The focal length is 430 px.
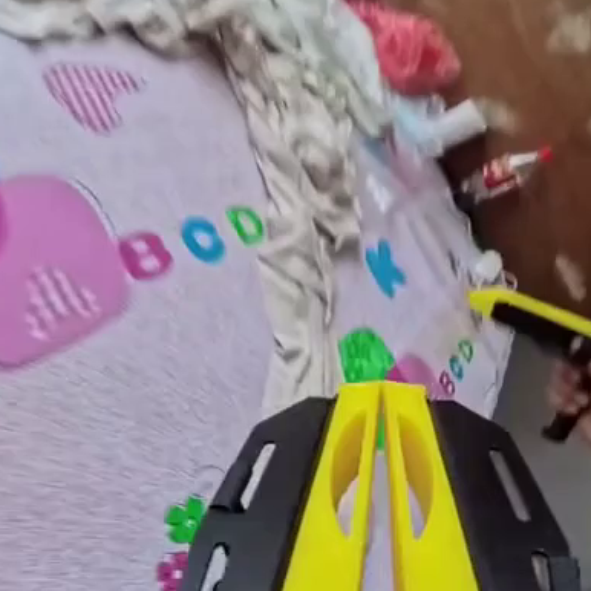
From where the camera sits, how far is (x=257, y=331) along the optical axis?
0.426 metres

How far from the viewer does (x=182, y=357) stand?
0.361 meters

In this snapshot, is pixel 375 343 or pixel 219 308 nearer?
pixel 219 308

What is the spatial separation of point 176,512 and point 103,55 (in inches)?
17.45

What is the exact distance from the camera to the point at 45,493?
0.250m

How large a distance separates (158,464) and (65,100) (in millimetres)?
335

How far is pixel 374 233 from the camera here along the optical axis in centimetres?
65.5

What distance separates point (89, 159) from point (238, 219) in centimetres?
16.3

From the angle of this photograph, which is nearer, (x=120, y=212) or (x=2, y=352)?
(x=2, y=352)

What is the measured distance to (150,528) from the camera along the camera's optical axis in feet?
0.942

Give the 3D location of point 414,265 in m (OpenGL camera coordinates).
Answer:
(0.199, 0.056, -0.719)

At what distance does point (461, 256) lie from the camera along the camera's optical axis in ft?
2.967

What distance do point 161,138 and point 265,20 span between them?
38.9 cm

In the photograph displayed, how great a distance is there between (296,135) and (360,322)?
0.816 ft

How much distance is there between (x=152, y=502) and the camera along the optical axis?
11.74 inches

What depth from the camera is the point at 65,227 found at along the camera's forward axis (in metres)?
0.331

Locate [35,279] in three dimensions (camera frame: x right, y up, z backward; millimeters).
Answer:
(-196, 20, -301)

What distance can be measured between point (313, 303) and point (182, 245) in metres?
0.158

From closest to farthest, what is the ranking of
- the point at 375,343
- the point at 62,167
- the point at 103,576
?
the point at 103,576, the point at 62,167, the point at 375,343

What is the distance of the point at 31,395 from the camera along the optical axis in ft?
0.898

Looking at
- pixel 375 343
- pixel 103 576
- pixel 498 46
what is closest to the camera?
pixel 103 576

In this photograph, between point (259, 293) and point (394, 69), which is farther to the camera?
point (394, 69)

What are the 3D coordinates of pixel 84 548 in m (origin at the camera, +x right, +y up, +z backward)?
(-0.157, -0.166, -0.251)
